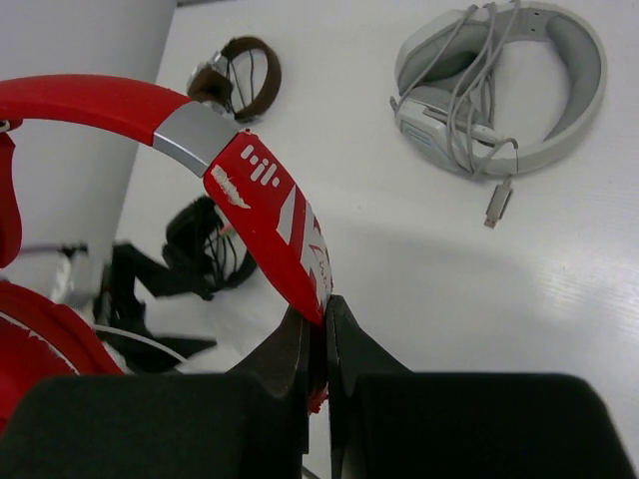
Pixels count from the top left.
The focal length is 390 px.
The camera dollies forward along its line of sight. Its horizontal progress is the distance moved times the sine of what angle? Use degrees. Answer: 35
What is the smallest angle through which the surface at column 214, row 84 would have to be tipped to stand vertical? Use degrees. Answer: 29
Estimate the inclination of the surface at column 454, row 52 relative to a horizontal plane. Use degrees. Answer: 77
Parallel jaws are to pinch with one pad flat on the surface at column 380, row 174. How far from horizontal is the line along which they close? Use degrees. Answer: 90
